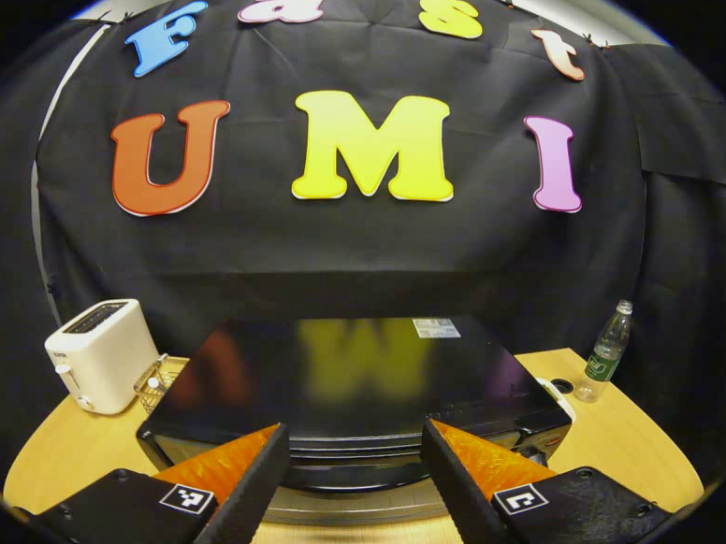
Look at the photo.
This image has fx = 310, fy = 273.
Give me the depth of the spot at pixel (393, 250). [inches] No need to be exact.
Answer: 24 in.
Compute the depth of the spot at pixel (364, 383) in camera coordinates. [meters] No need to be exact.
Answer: 0.21 m.
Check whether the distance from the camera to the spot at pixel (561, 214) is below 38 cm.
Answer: No.
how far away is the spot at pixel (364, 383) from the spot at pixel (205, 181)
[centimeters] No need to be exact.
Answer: 53 cm.
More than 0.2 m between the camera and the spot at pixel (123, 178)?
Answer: Yes.
